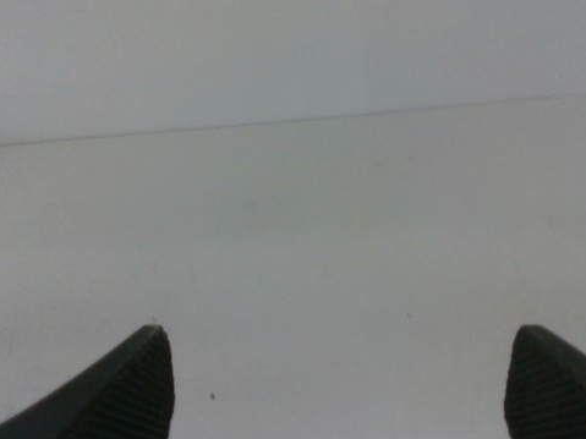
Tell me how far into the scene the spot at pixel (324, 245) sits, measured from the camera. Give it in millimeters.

About 487 millimeters from the camera.

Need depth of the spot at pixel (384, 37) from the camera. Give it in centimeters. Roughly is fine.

Depth: 57 centimeters.

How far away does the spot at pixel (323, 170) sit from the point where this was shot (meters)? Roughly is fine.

Close to 0.57 meters.

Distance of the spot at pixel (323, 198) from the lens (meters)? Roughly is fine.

About 0.54 meters.

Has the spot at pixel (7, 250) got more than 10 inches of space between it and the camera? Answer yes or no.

Yes

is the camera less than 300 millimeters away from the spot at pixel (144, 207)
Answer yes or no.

No

